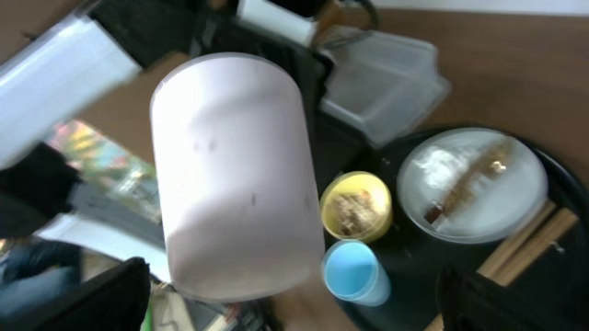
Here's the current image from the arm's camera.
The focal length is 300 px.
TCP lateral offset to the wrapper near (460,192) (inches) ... 9.5 right
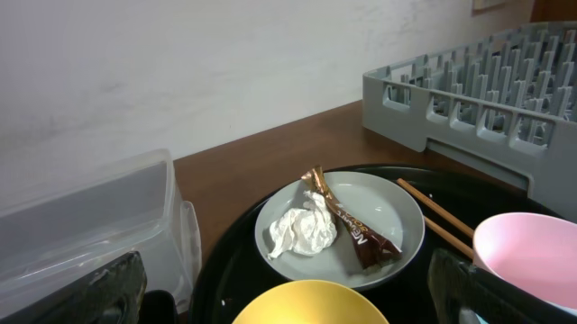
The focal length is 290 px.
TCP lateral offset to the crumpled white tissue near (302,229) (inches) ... 0.6 right
